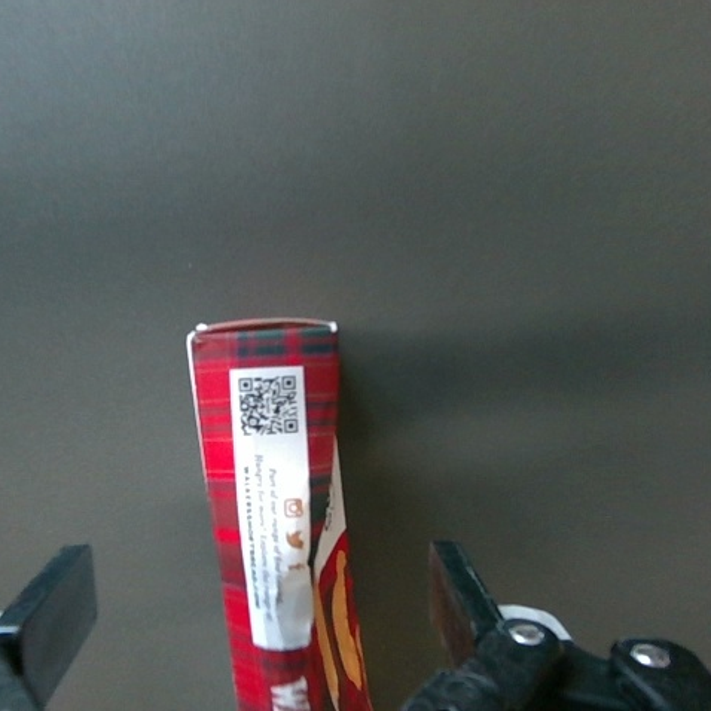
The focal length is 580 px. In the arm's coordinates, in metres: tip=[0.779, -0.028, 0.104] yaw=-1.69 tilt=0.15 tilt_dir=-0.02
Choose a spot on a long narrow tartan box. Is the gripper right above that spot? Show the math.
Long narrow tartan box: pixel (264, 375)
Spot straight below the gripper: (257, 546)
Error right in the picture ~ 0.002 m
Error up in the picture ~ 0.049 m
Picture right, in the arm's axes = (cos(yaw), sin(yaw)) = (cos(-1.69), sin(-1.69)) = (-0.119, -0.993)
Picture up, in the arm's axes = (-sin(yaw), cos(yaw)) = (0.993, -0.119)
Move = error right * picture right + error up * picture up = 0.002 * (-0.119, -0.993) + 0.049 * (0.993, -0.119) = (0.048, -0.008) m
Target = tip + move = (0.779, -0.028) + (0.048, -0.008) = (0.827, -0.036) m
Length of the move = sqrt(0.048**2 + (-0.008)**2) = 0.049 m
Lined up (within 0.02 m)? 0.049 >= 0.02, so no
